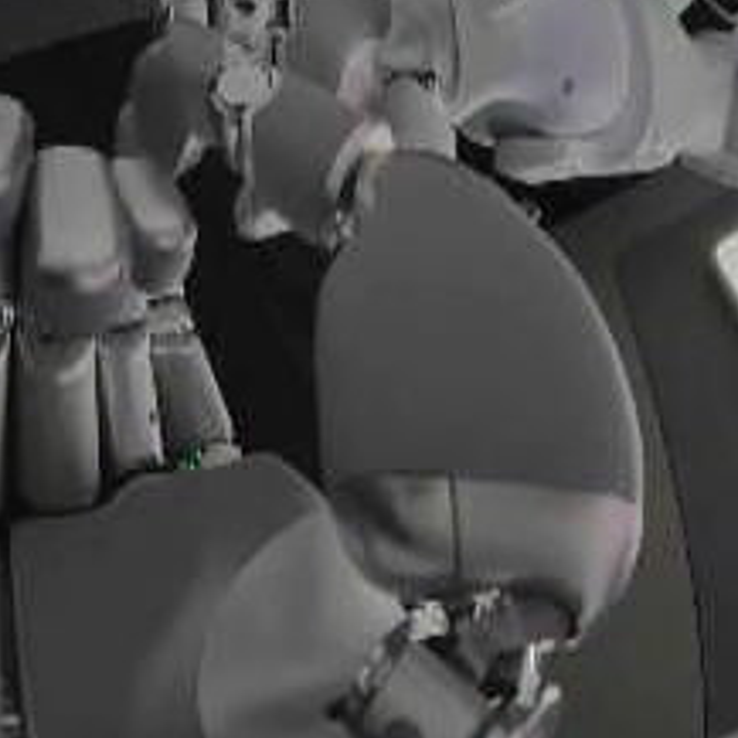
Checking: how far is the spot at 583,229 from my camera right now? Tell me briefly.
Answer:
Approximately 9.1 feet.
Please report the distance between the lens and the spot at 297,443. Tell me briefly.
Answer:
I'd say 3.6 feet.
I'm trying to tell which is farther from the camera, the spot at 641,246 or the spot at 253,307. Tell me briefly.
Answer:
The spot at 641,246 is farther.
Distance, the spot at 627,229 to the spot at 583,229? Tell me briefly.
Answer:
It comes to 1.0 feet.
What depth would a depth sensor at the camera report for the spot at 627,229? Tell me briefly.
Answer:
Its depth is about 8.5 feet.
Work out how far the spot at 273,331 is from the camera's viewpoint. Tell me briefly.
Answer:
3.7 feet from the camera.
